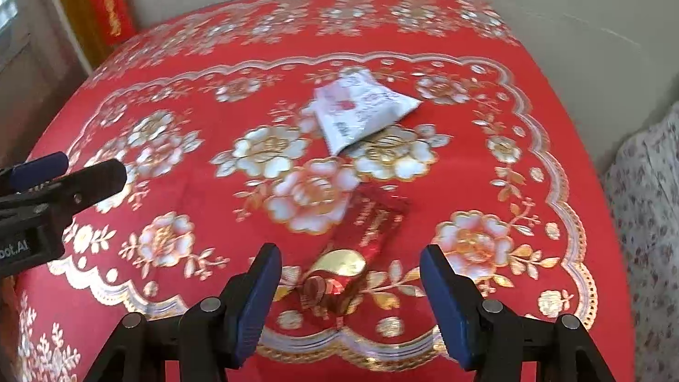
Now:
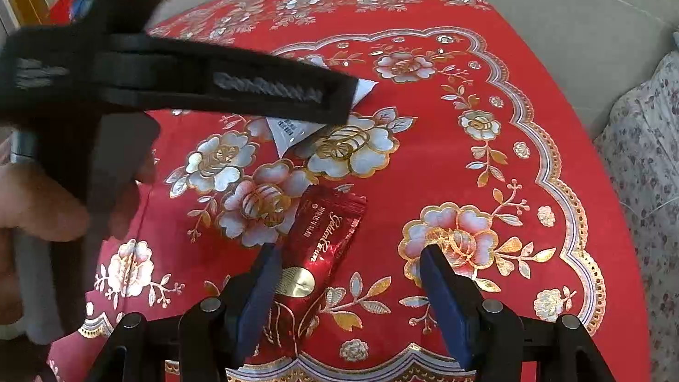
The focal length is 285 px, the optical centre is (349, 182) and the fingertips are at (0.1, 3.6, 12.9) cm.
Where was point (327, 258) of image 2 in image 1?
[373, 245]
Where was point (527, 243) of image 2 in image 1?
[536, 250]
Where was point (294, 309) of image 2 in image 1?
[342, 287]
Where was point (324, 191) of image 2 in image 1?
[373, 188]
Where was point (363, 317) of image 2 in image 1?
[400, 298]
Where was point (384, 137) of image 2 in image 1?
[424, 150]
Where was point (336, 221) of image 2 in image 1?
[383, 214]
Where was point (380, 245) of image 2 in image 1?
[417, 239]
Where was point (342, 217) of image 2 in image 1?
[388, 212]
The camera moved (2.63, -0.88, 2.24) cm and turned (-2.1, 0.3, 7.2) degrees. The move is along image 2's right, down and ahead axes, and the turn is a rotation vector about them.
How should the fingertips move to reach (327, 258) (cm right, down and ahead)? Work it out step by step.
In image 1: (373, 245)
Lens distortion: small
Without the rotation = (373, 245) rotated by (2.1, -0.3, -7.2) degrees = (378, 231)
Parallax in x = 378 - 327 = 51 px
Pixels from centre = 378 - 349 = 29 px
Depth = (focal length · move right - pixels from centre · move ahead) / parallax = (285 · 2.63 - 29 · 2.24) / 51 = (749.55 - 64.96) / 51 = 684.59 / 51 = 13.4 cm
Right of the camera = (x - centre x) · depth / focal length = (327 - 349) · 13.4 / 285 = -1.0 cm
Down from the camera = (y - centre y) · depth / focal length = (258 - 182) · 13.4 / 285 = 3.6 cm
Offset = (right, down, depth) - fingertips = (-1.0, 3.6, 13.4) - (0.1, 3.6, 12.9) = (-1.1, 0.0, 0.5) cm
Would closing now pinch that exact spot? yes
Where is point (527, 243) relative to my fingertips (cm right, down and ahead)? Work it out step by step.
In image 1: (536, 250)
Lens distortion: large, but it mostly cancels out here
Without the rotation = (536, 250) rotated by (2.1, -0.3, -7.2) degrees = (539, 215)
Parallax in y = 215 - 243 = -28 px
Pixels from centre = 215 - 182 = 33 px
Depth = (focal length · move down - pixels from centre · move ahead) / parallax = (285 · (-0.88) - 33 · 2.24) / (-28) = (-250.8 - 73.92) / (-28) = -324.72 / (-28) = 11.6 cm
Right of the camera ≈ 8.6 cm
Down from the camera ≈ 2.9 cm
Offset = (right, down, depth) - fingertips = (8.6, 2.9, 11.6) - (0.1, 3.6, 12.9) = (8.5, -0.7, -1.3) cm
Would closing now pinch that exact spot? no
